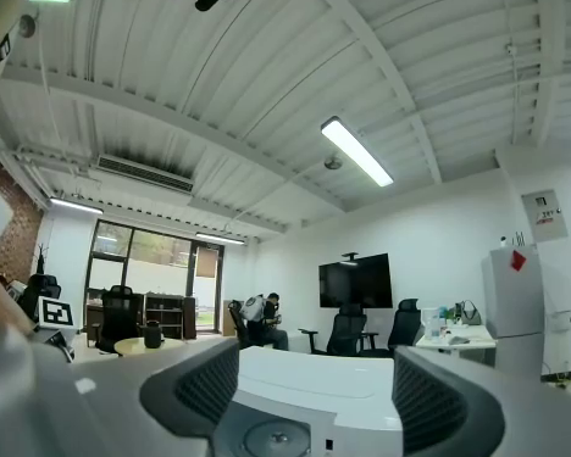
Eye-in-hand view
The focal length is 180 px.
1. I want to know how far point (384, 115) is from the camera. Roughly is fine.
I'd estimate 173 cm.
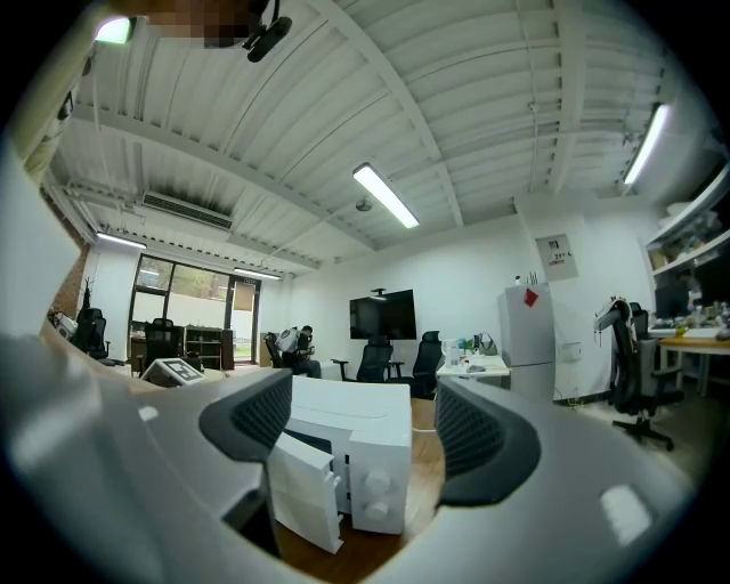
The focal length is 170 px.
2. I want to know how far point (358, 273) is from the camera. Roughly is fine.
I'd estimate 375 cm.
